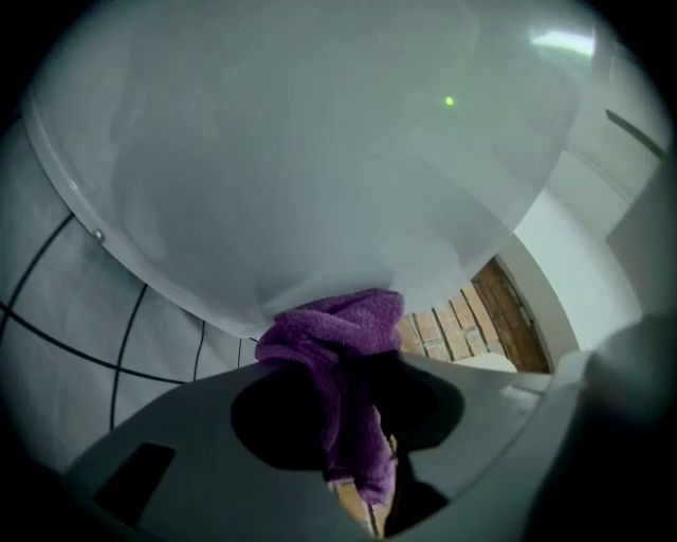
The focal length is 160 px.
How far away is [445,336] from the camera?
12.76 inches

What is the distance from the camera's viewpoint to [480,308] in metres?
0.356

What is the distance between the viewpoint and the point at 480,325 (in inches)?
12.94

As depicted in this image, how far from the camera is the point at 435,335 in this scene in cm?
32.8

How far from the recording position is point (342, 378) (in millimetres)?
79

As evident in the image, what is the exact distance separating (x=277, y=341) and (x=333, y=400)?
0.045 m

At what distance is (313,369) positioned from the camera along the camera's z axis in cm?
7.3

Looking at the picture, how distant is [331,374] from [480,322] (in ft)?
1.519

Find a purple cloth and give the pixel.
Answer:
(340, 328)

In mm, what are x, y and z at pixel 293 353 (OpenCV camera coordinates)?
(-24, 43, 75)

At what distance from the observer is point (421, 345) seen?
0.316 metres

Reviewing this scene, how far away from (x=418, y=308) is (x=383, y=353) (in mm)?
82

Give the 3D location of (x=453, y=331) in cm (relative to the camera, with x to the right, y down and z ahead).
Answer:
(27.2, 15.2, 32.8)

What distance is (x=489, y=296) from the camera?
0.374m
